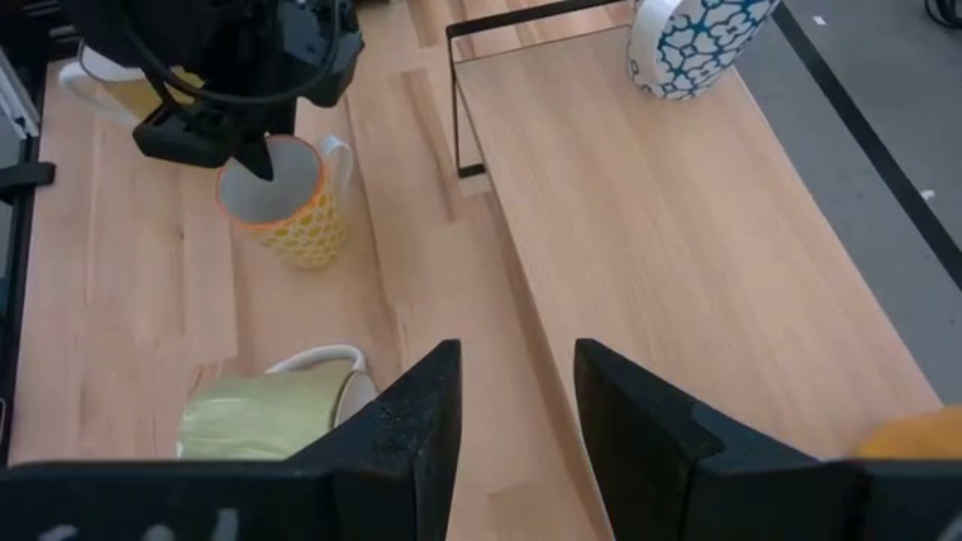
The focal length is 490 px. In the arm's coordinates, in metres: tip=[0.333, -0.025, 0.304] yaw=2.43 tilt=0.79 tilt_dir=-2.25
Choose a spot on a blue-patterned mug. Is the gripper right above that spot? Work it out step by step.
Blue-patterned mug: at (693, 35)
Spot straight below the gripper: (504, 461)
Error right in the image ~ 0.111 m
Error up in the image ~ 0.214 m
Image right, in the arm's axes = (cos(yaw), sin(yaw)) = (cos(2.43), sin(2.43)) = (-0.757, 0.653)
Image up, in the arm's axes = (-sin(yaw), cos(yaw)) = (-0.653, -0.757)
Move = error right * image right + error up * image up = 0.111 * (-0.757, 0.653) + 0.214 * (-0.653, -0.757) = (-0.224, -0.090) m
Target = tip + move = (0.333, -0.025) + (-0.224, -0.090) = (0.109, -0.115) m
Length of the move = sqrt((-0.224)**2 + (-0.090)**2) = 0.241 m
Lined up (within 0.02 m)? 0.241 >= 0.02, so no
